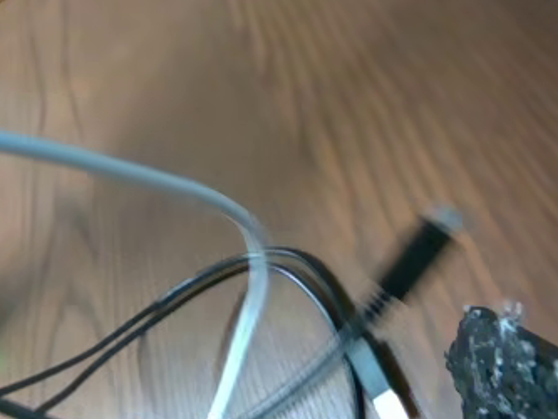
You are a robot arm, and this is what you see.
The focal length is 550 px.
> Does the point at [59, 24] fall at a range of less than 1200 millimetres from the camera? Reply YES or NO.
YES.
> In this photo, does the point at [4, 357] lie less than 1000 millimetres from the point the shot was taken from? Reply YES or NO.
YES.
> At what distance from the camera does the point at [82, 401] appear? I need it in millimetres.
Around 360 millimetres.
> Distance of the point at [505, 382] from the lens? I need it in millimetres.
Around 94 millimetres.
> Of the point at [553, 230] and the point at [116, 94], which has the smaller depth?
The point at [553, 230].
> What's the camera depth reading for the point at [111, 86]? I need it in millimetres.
Around 506 millimetres.
